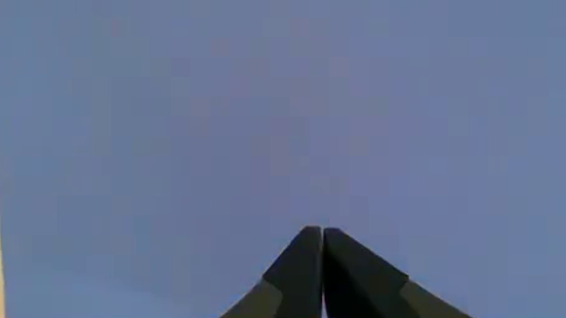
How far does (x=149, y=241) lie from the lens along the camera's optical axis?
0.165 meters

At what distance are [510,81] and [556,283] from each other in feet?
0.308

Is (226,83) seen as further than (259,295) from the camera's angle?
Yes

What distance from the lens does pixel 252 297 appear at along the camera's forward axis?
65mm

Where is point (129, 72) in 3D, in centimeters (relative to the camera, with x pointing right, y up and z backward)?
(-6.3, 3.6, -16.8)

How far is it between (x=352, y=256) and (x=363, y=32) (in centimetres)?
12.0

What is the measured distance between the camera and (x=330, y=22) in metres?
0.174

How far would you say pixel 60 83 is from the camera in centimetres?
16.6

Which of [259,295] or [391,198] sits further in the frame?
[391,198]

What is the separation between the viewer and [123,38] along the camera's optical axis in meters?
0.168

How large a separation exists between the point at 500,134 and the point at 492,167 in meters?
0.015

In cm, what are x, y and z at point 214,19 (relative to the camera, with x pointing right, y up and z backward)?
(-2.8, 5.8, -17.1)

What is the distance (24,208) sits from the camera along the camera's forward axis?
16.3cm

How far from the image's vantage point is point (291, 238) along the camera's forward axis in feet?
0.555

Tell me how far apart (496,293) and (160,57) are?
0.584 ft

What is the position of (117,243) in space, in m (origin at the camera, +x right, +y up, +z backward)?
(-0.069, -0.035, -0.165)

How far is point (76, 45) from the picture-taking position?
16.7cm

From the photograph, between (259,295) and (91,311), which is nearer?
(259,295)

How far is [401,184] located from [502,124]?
2.09 inches

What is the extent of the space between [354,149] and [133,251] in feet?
0.337

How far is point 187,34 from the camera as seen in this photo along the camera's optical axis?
17.0 cm
